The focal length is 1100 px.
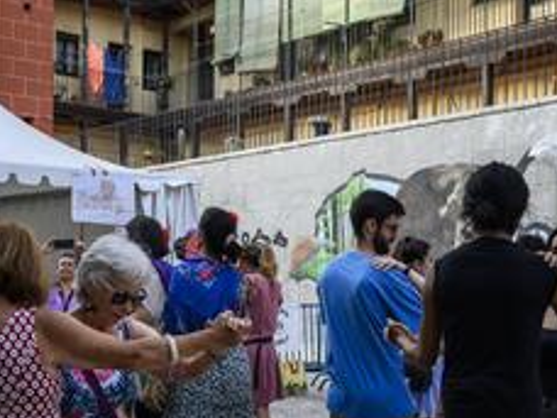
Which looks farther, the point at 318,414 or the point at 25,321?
the point at 318,414

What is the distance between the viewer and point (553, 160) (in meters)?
13.7

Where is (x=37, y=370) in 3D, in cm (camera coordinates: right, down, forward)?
(-67, 45, 302)

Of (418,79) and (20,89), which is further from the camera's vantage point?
(20,89)

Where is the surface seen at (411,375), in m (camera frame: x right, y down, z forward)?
(0.64, 0.80, 5.30)

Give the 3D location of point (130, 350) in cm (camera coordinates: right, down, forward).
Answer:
(-42, 40, 306)

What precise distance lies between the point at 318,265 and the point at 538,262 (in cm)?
1281

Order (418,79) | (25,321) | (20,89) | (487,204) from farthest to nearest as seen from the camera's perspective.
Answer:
(20,89)
(418,79)
(487,204)
(25,321)

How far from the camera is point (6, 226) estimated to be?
324 centimetres

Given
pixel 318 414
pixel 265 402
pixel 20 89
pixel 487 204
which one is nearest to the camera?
pixel 487 204

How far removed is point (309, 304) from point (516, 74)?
7.78 metres

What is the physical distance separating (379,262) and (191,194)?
28.8 feet

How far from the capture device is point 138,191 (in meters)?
13.3

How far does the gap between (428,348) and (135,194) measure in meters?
9.35

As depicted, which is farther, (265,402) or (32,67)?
(32,67)

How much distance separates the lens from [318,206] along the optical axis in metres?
17.0

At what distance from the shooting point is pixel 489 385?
12.8 ft

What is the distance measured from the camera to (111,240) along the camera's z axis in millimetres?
3594

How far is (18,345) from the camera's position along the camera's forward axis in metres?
3.01

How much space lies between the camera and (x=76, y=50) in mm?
31482

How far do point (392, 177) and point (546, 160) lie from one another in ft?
8.54

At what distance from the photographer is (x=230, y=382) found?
6.01 meters

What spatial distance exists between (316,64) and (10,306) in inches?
910
